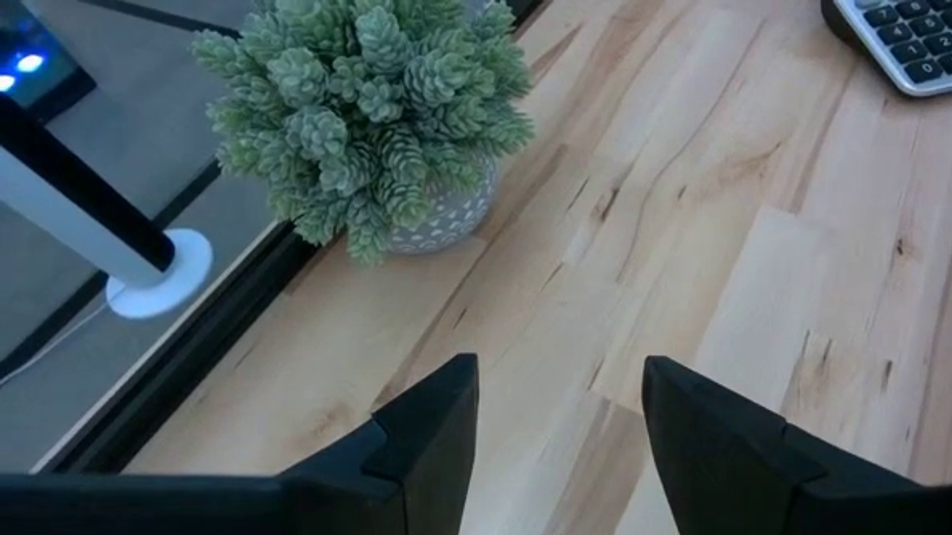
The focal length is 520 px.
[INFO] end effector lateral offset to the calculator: right: 10.5 in
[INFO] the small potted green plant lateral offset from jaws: left: 3.1 in
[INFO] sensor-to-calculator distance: 13.1 in
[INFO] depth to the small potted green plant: 9.1 in
